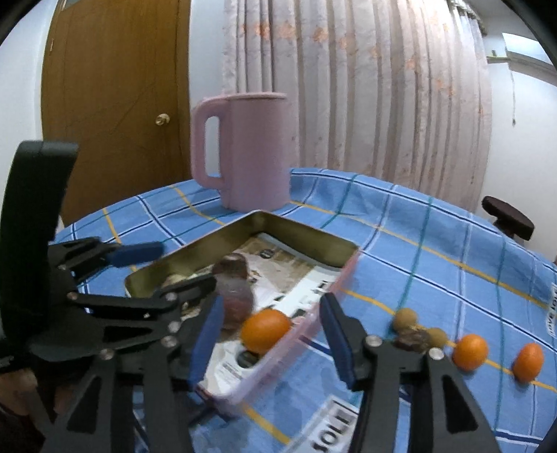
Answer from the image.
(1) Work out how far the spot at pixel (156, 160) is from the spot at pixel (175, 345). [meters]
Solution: About 1.045 m.
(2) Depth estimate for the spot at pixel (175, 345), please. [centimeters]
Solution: About 6.8 cm.
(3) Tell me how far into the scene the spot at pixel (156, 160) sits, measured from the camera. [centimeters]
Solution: About 89.6 cm.
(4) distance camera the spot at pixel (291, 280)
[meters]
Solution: About 0.242 m.
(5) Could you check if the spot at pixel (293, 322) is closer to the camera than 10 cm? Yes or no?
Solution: No.
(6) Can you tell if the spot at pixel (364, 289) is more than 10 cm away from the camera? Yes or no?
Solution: Yes.
